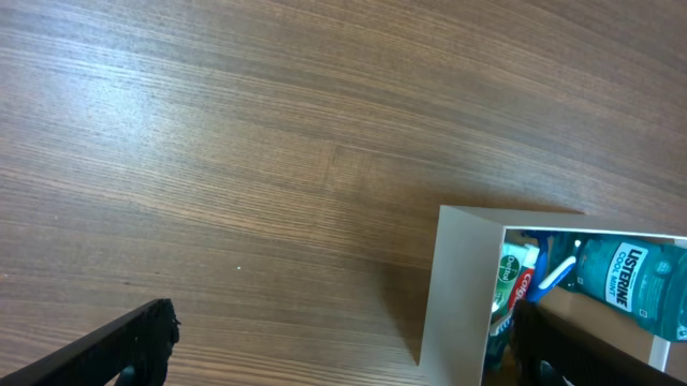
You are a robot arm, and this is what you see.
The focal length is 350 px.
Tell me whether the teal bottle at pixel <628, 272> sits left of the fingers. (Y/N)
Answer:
N
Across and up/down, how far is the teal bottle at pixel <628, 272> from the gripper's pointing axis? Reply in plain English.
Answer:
Go 25.0 centimeters right and 12.3 centimeters down.
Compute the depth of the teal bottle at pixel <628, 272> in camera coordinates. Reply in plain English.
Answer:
Depth: 30.3 centimeters.
